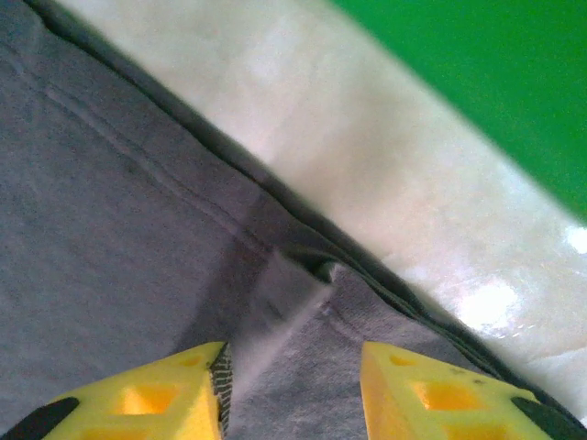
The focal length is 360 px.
camera proximity point (535,17) vs point (350,365): Point (535,17).
point (116,181) observed depth: 137 millimetres.
point (66,407) camera distance: 61 millimetres.
